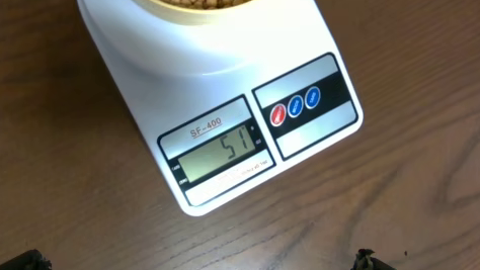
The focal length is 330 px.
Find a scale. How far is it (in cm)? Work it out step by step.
Location: (213, 98)
Edge pixels: (125, 102), (316, 4)
Size in the image = sqrt((316 - 125)^2 + (102 - 4)^2) = 215 px
Physical size ≈ 15.1 cm
Distance from the camera = focal length * physical size / size in the image = 330 * 15.1 / 215 = 23.2 cm
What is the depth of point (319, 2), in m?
0.258
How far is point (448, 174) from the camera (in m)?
0.269
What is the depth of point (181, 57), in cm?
20.5
